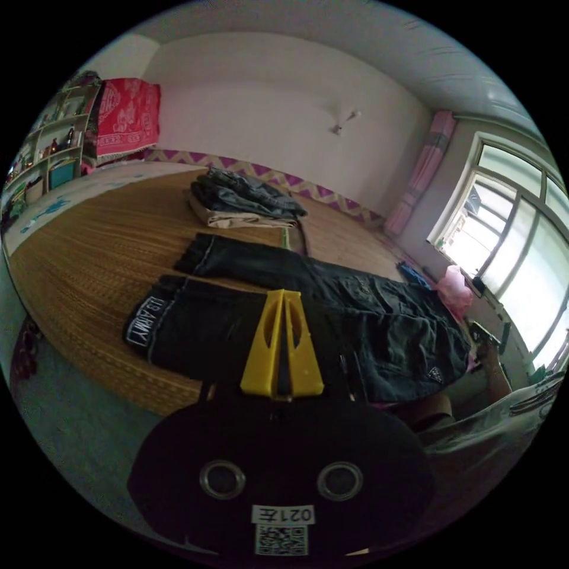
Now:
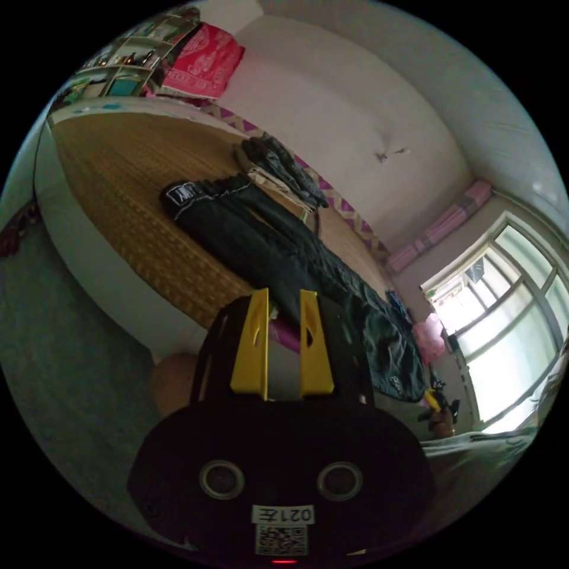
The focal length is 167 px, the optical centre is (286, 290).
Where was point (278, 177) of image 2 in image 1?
[242, 210]
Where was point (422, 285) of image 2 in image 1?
[429, 238]
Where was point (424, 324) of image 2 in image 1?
[445, 279]
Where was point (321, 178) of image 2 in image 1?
[288, 174]
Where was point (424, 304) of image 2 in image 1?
[437, 256]
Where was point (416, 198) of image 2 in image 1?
[388, 154]
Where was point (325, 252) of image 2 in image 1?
[321, 270]
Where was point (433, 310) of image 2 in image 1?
[449, 261]
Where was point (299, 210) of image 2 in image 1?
[278, 233]
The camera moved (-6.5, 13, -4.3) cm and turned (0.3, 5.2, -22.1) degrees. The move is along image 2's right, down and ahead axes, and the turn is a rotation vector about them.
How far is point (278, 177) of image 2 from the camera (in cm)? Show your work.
Same point in image 1: (242, 210)
Lens distortion: too large to triangulate
Depth by eye ≈ 63.9 cm
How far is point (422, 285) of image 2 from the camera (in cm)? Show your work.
Same point in image 1: (429, 238)
Lens distortion: too large to triangulate
Depth by eye ≈ 187.0 cm
